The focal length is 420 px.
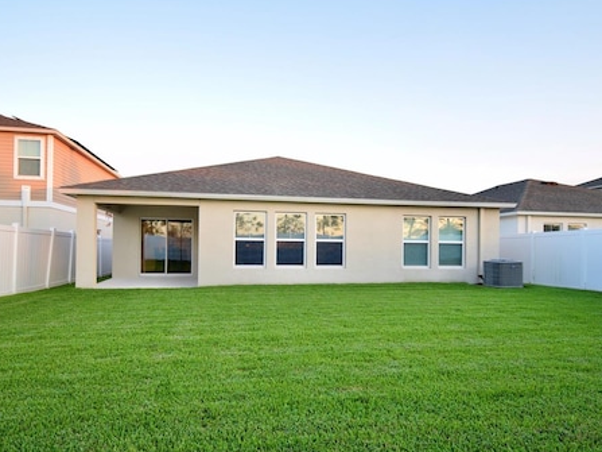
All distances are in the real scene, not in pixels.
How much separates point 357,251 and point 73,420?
468 inches

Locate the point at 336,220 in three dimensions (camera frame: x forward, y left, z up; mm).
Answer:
(14323, -1162, 158)

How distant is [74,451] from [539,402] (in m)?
3.50

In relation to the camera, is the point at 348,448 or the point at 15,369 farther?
the point at 15,369

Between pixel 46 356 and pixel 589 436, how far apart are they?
517cm

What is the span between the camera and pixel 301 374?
4113 mm

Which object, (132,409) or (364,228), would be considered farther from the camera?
(364,228)

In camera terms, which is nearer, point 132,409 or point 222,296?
point 132,409

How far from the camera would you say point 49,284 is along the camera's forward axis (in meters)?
12.8

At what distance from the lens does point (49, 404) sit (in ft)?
10.7

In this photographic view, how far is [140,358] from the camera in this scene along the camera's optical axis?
466cm

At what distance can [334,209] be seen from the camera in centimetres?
1417

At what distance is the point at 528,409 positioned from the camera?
131 inches

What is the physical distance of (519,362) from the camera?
4703 mm

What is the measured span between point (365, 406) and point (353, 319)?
160 inches

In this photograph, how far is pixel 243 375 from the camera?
159 inches

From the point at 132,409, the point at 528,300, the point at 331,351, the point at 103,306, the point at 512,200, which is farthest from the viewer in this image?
the point at 512,200

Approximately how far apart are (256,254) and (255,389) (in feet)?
33.0

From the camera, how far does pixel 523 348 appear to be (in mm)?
5345

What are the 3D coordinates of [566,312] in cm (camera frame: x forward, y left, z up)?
(842, -521, -171)

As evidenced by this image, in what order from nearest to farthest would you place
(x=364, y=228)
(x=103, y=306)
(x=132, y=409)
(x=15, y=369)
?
(x=132, y=409) < (x=15, y=369) < (x=103, y=306) < (x=364, y=228)

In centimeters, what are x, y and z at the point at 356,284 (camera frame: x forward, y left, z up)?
(1382, -179, -192)

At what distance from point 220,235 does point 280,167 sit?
435 centimetres
